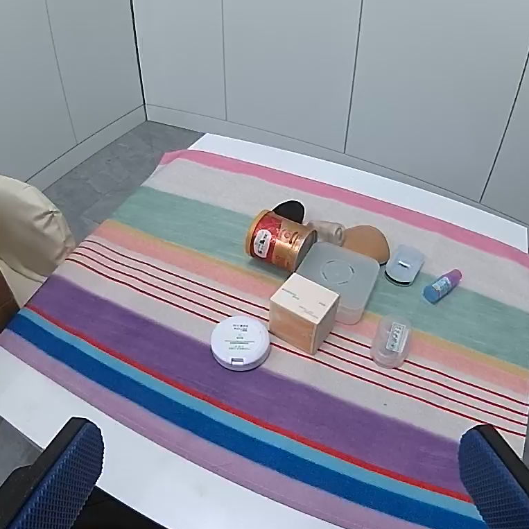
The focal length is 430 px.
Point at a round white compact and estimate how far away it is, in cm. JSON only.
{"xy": [239, 338], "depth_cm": 40.0}
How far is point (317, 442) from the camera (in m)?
0.35
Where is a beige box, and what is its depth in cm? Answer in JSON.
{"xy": [304, 307], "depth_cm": 38.3}
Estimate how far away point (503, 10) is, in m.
0.77
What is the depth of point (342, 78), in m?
1.15
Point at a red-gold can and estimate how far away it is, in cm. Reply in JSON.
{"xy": [281, 241], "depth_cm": 44.3}
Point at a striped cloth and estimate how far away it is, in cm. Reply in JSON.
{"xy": [343, 439], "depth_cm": 35.5}
